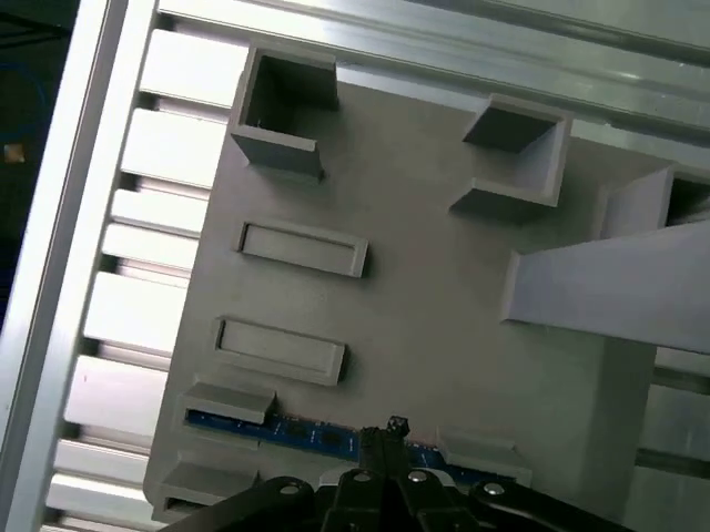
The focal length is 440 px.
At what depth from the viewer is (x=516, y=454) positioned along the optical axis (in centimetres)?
18.9

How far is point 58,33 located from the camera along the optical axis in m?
0.955

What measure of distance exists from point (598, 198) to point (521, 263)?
51 mm

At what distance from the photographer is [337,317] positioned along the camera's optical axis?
19.8 cm

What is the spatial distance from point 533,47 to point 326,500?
216mm

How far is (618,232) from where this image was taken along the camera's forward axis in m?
0.186

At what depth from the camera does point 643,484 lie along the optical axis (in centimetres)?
20.6

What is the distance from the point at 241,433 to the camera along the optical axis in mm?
170

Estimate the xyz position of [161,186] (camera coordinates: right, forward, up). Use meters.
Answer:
(-0.091, 0.206, 0.040)

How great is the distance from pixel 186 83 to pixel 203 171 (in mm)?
43

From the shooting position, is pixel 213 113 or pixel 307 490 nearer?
pixel 307 490

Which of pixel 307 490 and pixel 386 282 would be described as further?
pixel 386 282

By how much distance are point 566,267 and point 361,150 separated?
101 mm

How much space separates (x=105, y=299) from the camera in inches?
7.94

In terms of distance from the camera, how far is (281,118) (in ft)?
0.655

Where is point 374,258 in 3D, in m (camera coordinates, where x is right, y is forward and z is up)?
(0.009, 0.199, 0.006)

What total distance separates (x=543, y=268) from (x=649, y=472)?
0.402 feet

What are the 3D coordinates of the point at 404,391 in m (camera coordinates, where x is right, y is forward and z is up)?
(0.023, 0.198, -0.054)

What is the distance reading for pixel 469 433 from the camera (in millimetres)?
198

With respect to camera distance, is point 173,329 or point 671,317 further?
point 173,329

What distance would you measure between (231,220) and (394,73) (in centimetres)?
10.4
